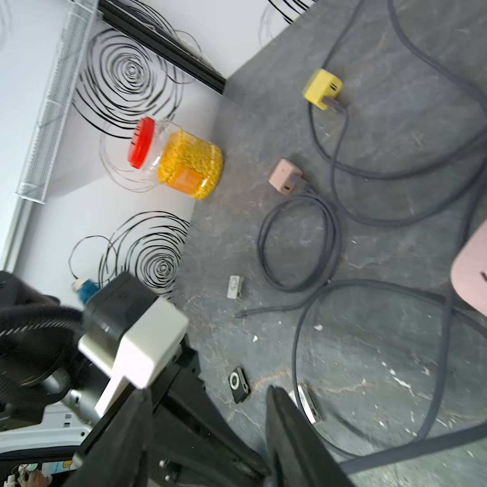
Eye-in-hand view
Would a gripper entering from the left border of the photo reach the yellow charger cube at (x=324, y=86) sooner than one entering from the right border?
(A) no
(B) yes
A
If someone blew on the yellow charger cube at (x=324, y=86) from the side facing the middle of the photo, which way would it drift in the image, right or left?
(A) left
(B) right
B
